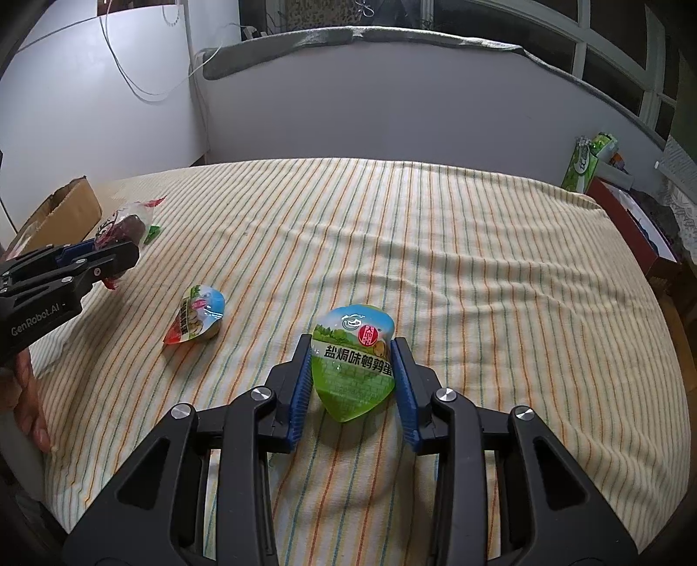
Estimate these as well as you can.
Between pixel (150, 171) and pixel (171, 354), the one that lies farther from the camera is pixel (150, 171).
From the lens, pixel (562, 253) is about 167mm away.
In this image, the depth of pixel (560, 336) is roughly 121mm.
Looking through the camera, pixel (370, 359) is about 103mm away.
